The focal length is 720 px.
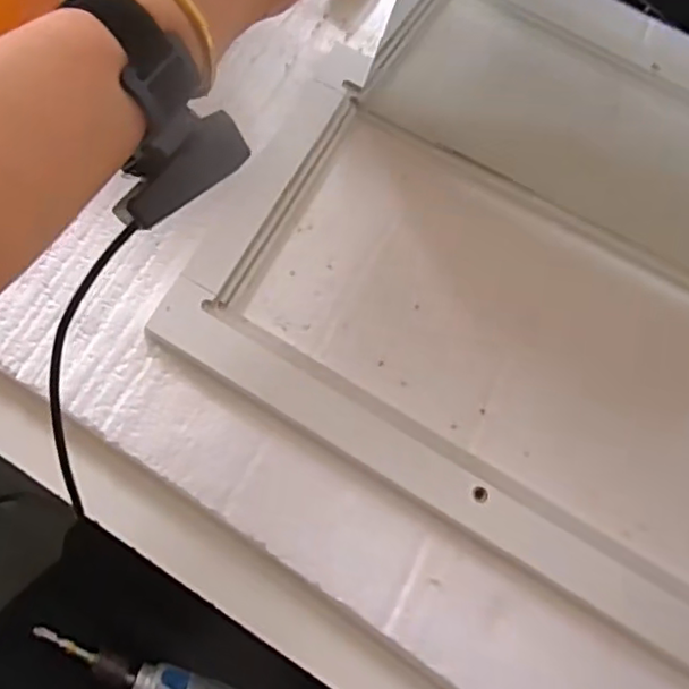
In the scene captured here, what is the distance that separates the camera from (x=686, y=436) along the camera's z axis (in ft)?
1.623

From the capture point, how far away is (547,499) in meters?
0.472

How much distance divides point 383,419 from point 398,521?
0.184ft

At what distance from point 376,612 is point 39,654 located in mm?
242

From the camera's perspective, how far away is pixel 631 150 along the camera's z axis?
23.99 inches

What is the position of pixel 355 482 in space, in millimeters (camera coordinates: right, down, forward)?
(1, 76, 444)

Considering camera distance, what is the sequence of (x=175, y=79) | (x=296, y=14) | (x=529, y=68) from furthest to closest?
(x=529, y=68), (x=296, y=14), (x=175, y=79)

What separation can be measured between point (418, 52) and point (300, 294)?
25.3cm

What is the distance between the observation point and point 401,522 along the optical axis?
44.3 centimetres

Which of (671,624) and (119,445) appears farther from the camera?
(671,624)

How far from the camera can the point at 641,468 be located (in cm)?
48.4

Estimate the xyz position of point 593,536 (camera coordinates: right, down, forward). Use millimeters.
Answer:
(133, 103, 470)

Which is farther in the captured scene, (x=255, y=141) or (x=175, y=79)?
(x=255, y=141)

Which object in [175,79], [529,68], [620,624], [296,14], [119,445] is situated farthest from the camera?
[529,68]

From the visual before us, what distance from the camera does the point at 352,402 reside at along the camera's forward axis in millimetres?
448

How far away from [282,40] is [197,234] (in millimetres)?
177

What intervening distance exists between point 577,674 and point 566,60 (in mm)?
441

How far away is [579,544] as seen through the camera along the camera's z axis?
46.6cm

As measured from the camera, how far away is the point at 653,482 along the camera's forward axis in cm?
48.5

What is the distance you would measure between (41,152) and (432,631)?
1.072ft

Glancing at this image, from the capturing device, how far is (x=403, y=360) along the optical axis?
473 millimetres

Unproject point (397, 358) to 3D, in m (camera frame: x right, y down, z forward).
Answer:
(0.028, 0.005, 0.472)
